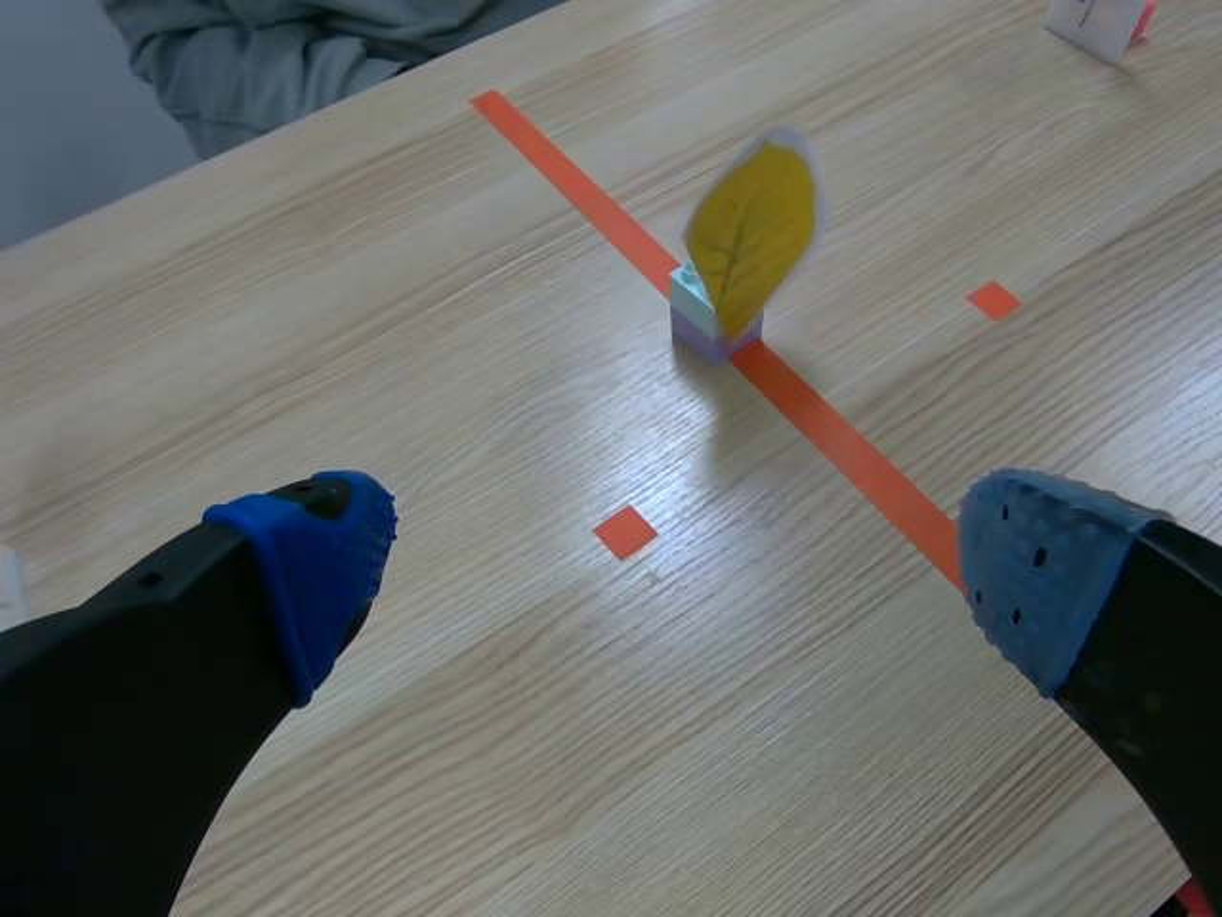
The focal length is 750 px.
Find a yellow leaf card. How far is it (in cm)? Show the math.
Position in the image: (753, 228)
Edges: (705, 287), (808, 157)
Size in pixels = sqrt((808 - 705)^2 + (287 - 157)^2) = 166 px
Real size ≈ 6.3 cm
Depth = focal length * real size / size in pixels = 750 * 6.3 / 166 = 28.5 cm
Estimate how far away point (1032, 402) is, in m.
0.34
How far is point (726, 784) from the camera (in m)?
0.27
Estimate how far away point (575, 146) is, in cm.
46.2
